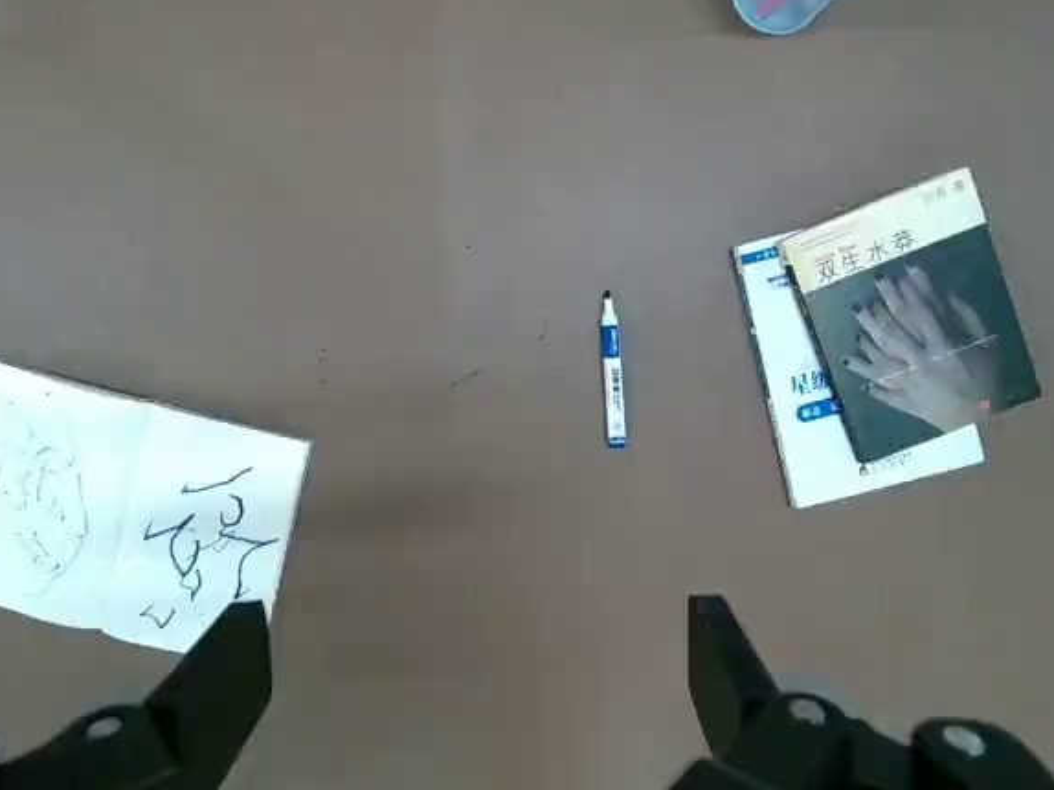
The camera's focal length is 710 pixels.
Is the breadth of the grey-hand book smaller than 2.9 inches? No.
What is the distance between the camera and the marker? About 24.3 inches.
